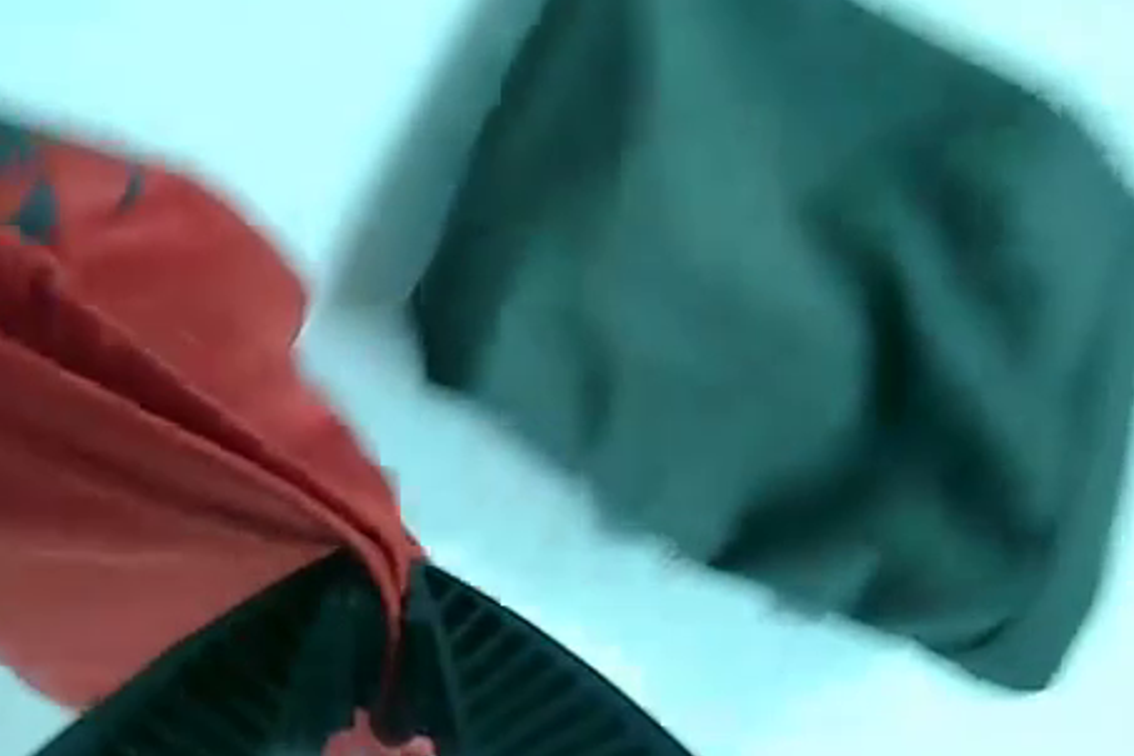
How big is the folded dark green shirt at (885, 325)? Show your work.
Physical size: about 17.6 cm
Opposite edges: (488, 116), (1131, 454)
Size in pixels = sqrt((1131 - 488)^2 + (454 - 116)^2) = 726 px
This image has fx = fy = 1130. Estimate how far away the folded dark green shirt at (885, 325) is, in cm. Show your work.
Depth = focal length * physical size / size in pixels = 1130 * 17.6 / 726 = 27.4 cm
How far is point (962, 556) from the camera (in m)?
0.25
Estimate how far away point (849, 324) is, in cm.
26.1
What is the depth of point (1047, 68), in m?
0.33
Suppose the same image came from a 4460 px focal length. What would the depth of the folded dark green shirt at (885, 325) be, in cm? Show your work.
Depth = focal length * physical size / size in pixels = 4460 * 17.6 / 726 = 108.1 cm
